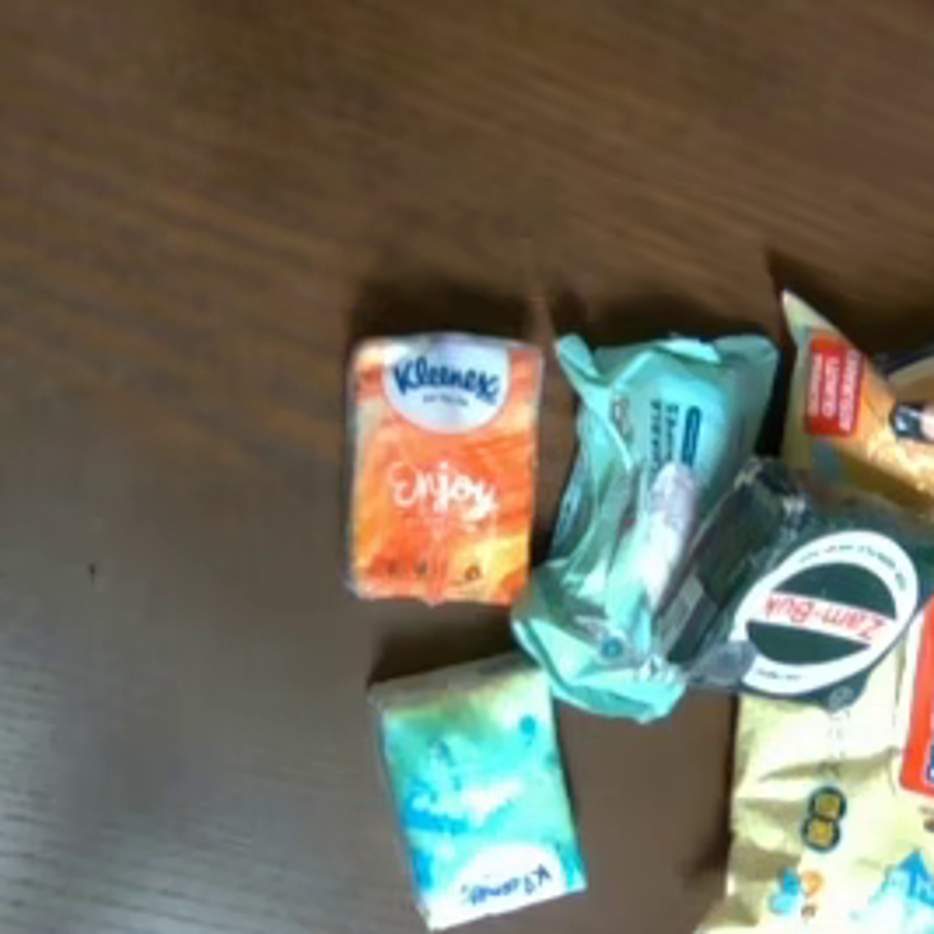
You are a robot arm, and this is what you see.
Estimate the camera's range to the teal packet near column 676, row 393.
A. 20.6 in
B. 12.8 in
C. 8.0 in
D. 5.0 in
B. 12.8 in
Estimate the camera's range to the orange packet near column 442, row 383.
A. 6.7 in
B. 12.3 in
B. 12.3 in
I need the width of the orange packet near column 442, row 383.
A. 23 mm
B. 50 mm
B. 50 mm
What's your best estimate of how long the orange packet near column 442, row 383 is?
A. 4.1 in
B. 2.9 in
B. 2.9 in
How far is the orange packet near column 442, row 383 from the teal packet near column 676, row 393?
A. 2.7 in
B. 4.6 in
A. 2.7 in
